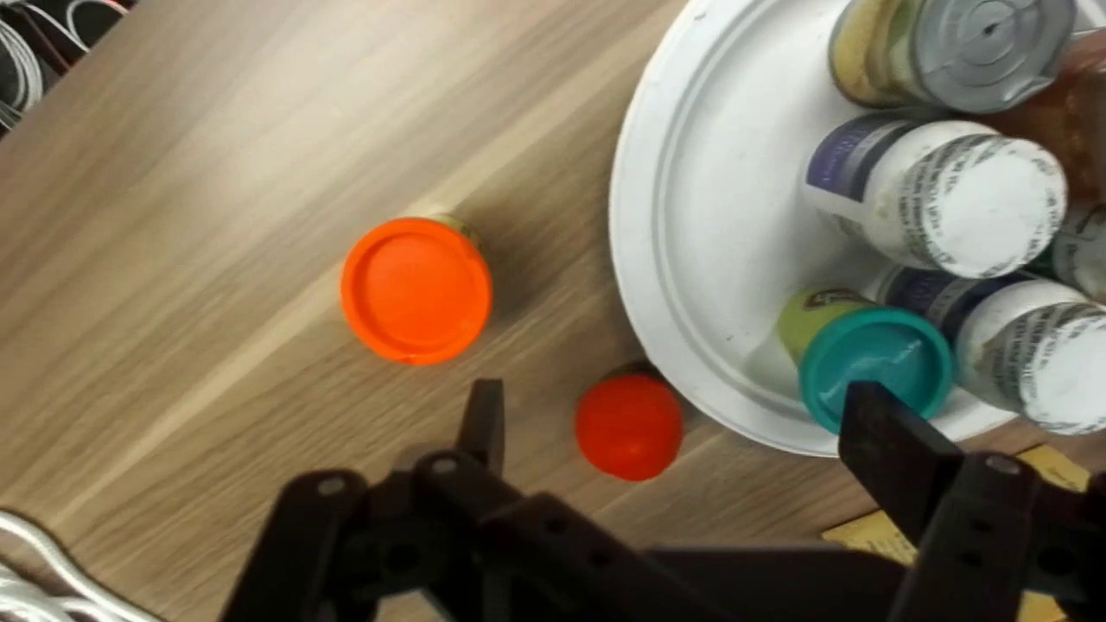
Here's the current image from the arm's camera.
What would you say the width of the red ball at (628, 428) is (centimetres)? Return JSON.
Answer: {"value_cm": 4.5}
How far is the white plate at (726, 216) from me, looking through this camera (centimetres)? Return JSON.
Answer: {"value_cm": 25.7}
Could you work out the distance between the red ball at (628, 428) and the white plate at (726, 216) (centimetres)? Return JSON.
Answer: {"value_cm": 9.4}
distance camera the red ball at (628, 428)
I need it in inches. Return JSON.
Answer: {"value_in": 9.6}
